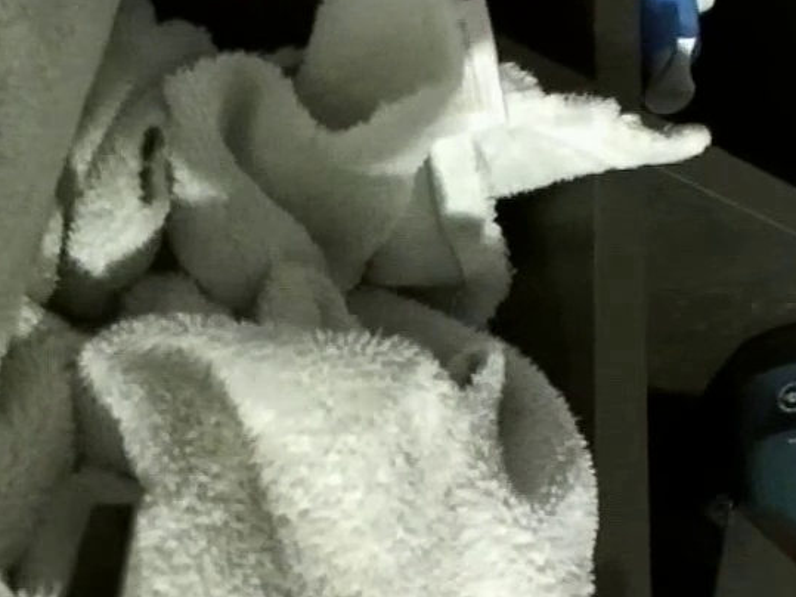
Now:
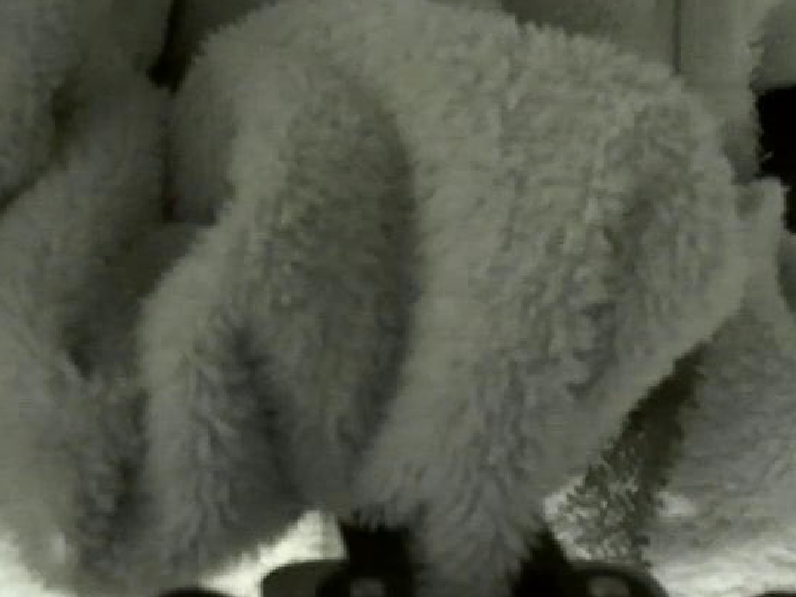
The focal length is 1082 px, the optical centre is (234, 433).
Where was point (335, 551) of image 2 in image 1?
moved
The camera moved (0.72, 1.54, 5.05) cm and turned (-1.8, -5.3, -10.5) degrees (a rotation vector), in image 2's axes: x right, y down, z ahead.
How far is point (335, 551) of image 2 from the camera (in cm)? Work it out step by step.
Same point in image 1: it moved, so can't triangulate
Depth by eye ≈ 14.4 cm
